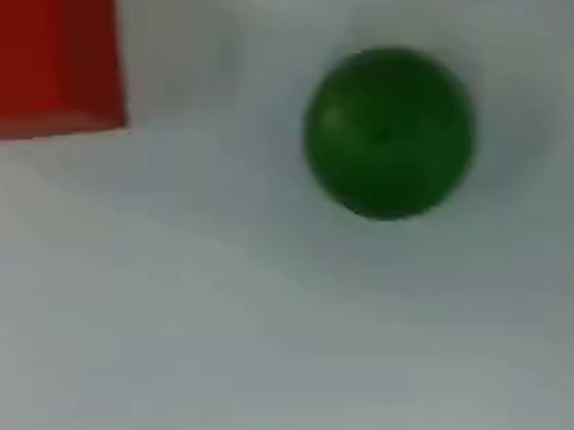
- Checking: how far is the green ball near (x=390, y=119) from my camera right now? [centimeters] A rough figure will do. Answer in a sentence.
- From the viewpoint of this photo, the green ball near (x=390, y=119) is 29 centimeters away.
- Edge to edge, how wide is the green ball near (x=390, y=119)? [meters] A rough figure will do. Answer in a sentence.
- In reality, the green ball near (x=390, y=119) is 0.04 meters wide.
